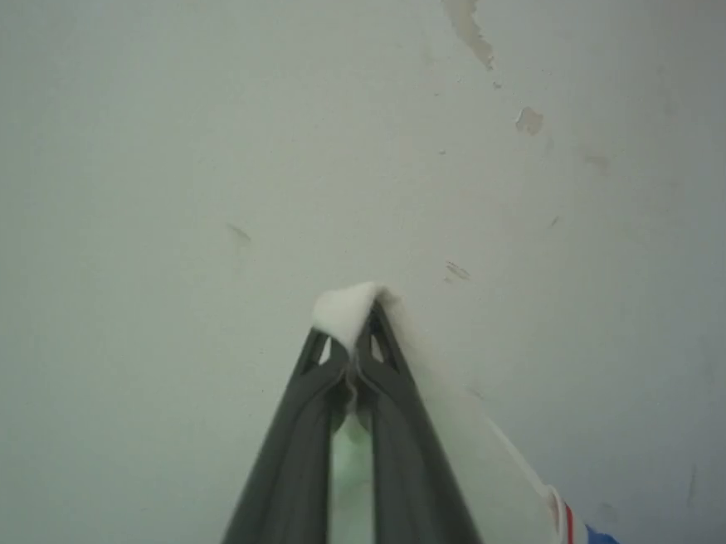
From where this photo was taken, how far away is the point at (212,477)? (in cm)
22.8 centimeters
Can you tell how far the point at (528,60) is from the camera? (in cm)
24.4 centimeters
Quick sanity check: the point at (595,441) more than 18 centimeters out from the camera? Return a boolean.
true
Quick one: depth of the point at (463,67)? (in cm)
24.4 centimeters
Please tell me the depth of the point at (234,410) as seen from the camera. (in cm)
22.9 centimeters
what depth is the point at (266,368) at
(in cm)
23.0 centimeters
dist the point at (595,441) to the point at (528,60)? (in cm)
23.2 centimeters
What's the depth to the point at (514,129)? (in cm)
24.3 centimeters
